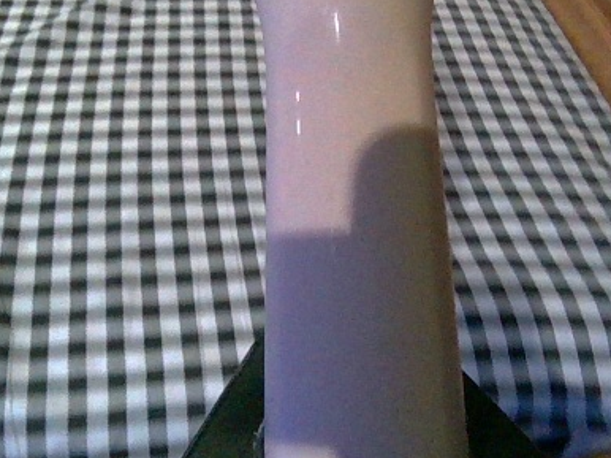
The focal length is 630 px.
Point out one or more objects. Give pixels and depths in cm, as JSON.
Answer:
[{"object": "pale handle", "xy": [337, 102], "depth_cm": 7.9}]

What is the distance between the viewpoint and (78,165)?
1.499ft

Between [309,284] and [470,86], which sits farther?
[470,86]

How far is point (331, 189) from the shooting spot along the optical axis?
0.076 metres

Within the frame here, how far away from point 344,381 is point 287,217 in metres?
0.021

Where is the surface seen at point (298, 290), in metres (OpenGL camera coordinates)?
(-0.001, -0.007, -0.074)

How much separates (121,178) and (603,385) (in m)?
0.350

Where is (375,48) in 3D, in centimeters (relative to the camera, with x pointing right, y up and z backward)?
(0.9, 2.4, -8.2)

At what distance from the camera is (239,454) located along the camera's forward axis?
70 mm

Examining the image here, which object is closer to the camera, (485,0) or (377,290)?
(377,290)

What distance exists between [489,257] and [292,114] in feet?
1.255

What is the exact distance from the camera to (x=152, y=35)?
55.3 cm

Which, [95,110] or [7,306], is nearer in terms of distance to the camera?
[7,306]

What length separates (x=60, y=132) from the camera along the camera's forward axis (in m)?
0.474

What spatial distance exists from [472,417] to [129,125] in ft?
1.470

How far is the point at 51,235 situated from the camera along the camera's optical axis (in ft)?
1.369

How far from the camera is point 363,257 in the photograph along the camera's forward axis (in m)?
0.073

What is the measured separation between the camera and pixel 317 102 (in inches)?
3.16
